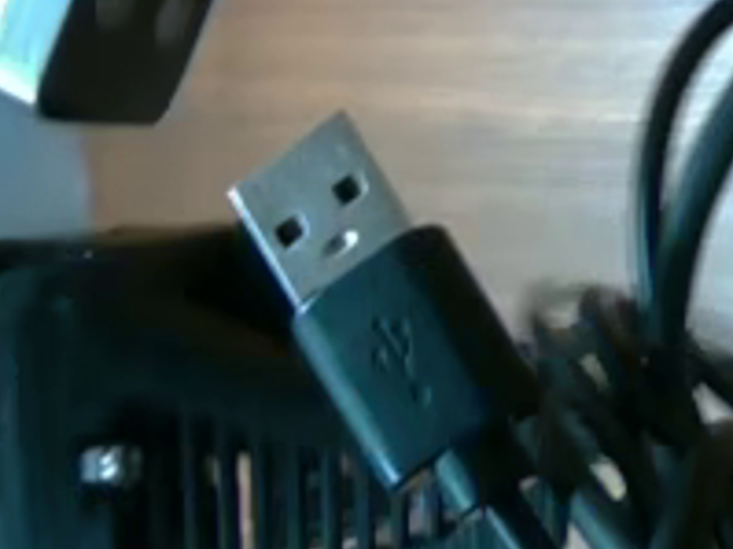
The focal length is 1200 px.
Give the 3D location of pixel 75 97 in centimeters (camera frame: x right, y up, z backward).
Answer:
(-4.3, 2.7, -20.3)

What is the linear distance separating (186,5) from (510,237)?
0.989 ft

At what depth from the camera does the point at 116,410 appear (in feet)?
0.565

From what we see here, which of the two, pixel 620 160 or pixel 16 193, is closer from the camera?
pixel 16 193

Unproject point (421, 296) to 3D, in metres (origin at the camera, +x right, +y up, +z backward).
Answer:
(0.005, -0.002, -0.111)

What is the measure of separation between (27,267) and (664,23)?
1.075ft

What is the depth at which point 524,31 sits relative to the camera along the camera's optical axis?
1.658ft

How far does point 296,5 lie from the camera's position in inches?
25.24

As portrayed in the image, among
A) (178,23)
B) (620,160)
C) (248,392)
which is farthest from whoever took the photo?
(620,160)

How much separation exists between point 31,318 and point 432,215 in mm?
384

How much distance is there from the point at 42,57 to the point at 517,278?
1.066 ft

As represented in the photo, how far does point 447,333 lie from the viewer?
0.110m

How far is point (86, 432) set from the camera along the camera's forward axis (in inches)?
6.76

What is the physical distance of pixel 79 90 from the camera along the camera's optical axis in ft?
0.667

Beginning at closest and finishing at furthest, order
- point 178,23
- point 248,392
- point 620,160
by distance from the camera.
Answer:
point 248,392, point 178,23, point 620,160

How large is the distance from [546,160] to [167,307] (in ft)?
1.101

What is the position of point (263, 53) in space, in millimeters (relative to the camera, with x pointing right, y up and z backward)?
(-48, 113, -663)

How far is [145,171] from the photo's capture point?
0.754 m

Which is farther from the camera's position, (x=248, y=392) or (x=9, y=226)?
(x=9, y=226)

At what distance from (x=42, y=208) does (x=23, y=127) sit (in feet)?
0.045

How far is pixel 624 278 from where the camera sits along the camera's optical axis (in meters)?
0.452

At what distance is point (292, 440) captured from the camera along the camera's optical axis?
175 millimetres
